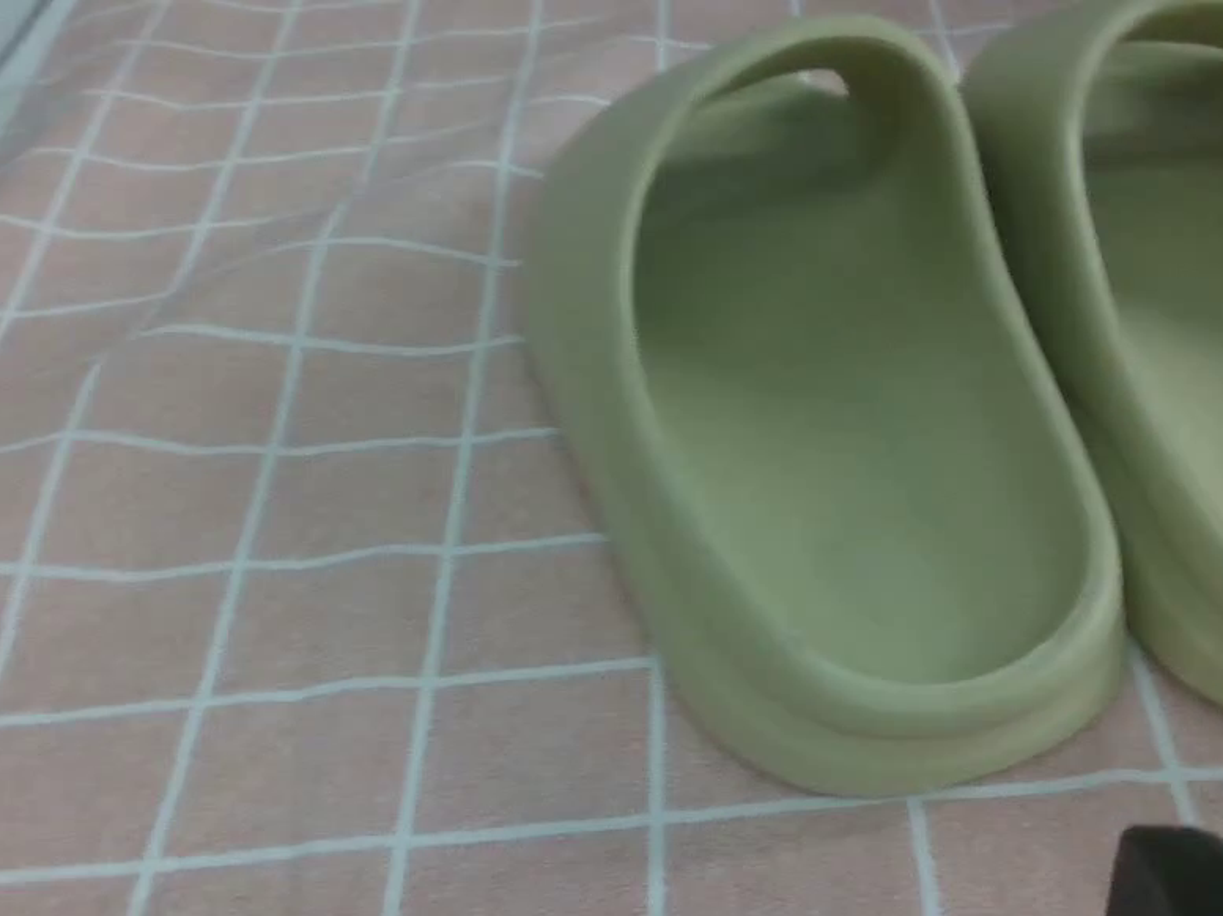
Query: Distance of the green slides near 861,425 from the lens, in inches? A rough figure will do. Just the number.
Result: 13
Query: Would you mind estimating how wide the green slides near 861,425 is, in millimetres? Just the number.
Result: 99
